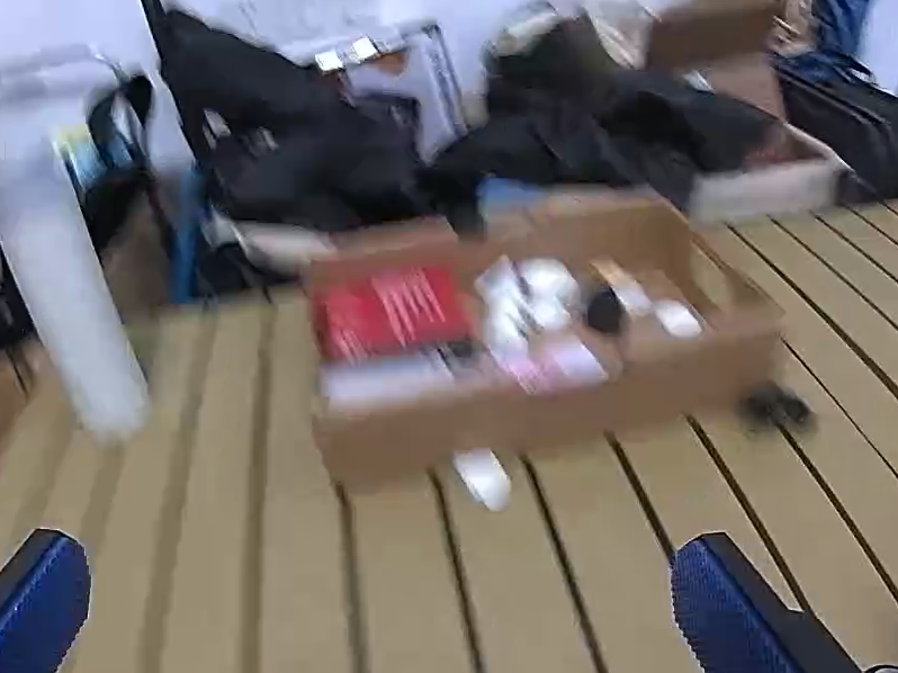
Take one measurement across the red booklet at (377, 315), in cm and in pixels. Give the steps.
Actual size ≈ 11.4 cm
Edges: (317, 328), (462, 298)
Size in the image = √((462 − 317)² + (328 − 298)²) = 148 px
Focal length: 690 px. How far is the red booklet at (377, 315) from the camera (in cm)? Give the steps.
Distance from the camera = focal length × actual size / size in the image = 690 × 11.4 / 148 = 53.1 cm
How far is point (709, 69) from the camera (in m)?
0.77
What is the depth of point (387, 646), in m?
0.33
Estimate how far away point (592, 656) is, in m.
0.31
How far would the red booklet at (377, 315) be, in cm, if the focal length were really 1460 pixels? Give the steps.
Distance from the camera = focal length × actual size / size in the image = 1460 × 11.4 / 148 = 112.5 cm
